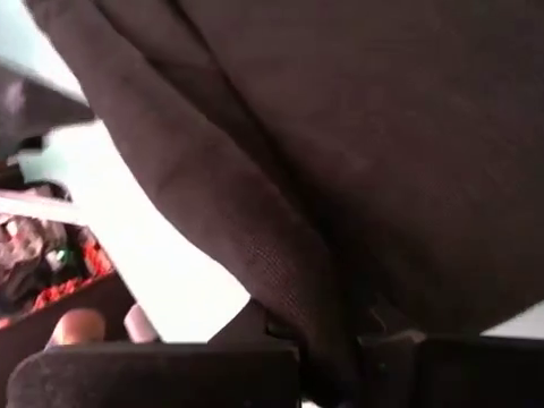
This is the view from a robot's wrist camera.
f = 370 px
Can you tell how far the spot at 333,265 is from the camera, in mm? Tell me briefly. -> I'd estimate 95 millimeters.
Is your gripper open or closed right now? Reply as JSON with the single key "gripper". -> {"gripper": "closed"}
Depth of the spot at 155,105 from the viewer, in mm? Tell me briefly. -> Approximately 123 millimeters.
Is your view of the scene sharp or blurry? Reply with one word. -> Blurry
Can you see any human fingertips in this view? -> Yes, near the lower left.
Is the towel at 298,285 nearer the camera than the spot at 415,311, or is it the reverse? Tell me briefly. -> The towel at 298,285 is closer to the camera.
